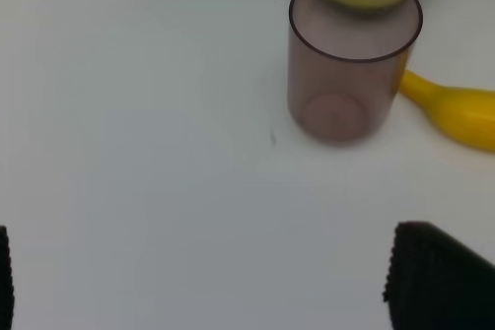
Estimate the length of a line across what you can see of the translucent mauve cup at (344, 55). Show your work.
True size: about 6.0 cm
Endpoints: (289, 54), (408, 57)
Size in pixels = sqrt((408 - 289)^2 + (57 - 54)^2) = 119 px
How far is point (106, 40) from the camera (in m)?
0.433
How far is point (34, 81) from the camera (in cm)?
41.4
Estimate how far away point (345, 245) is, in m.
0.334
